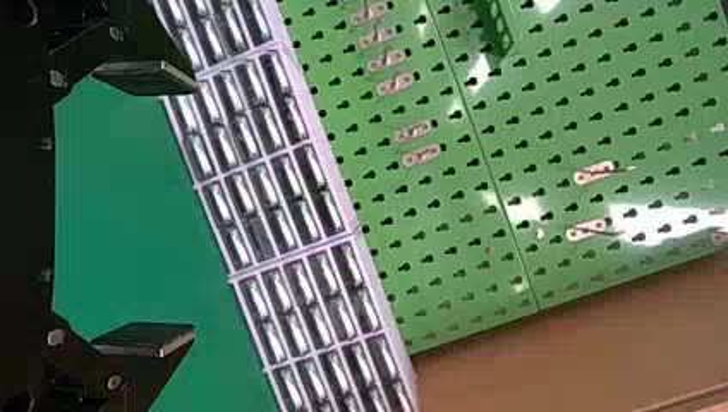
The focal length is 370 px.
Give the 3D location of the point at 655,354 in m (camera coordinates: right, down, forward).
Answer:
(0.440, 0.221, 0.558)

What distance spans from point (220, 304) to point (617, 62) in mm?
834

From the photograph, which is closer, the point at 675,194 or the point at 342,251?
the point at 342,251

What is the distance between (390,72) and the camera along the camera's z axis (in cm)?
73.4

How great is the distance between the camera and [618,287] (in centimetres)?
74.3

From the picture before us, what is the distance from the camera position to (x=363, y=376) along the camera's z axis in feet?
2.017

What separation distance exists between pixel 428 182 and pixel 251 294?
15.58 inches

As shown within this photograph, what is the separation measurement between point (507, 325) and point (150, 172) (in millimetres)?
715

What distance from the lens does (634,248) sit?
2.342 feet

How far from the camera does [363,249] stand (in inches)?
26.75

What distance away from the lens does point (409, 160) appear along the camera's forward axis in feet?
2.431

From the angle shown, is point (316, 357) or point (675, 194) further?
point (675, 194)

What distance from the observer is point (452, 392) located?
64.3 cm

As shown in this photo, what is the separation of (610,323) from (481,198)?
0.322 m

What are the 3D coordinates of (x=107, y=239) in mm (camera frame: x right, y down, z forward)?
(-298, 35, 424)

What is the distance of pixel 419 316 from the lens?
759mm

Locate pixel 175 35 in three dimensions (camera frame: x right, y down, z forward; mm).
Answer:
(-314, -289, 608)

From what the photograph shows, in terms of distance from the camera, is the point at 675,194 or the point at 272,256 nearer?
the point at 272,256

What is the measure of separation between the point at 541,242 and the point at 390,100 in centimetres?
41.2

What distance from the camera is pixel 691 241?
0.707m

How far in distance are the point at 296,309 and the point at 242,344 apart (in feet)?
0.323
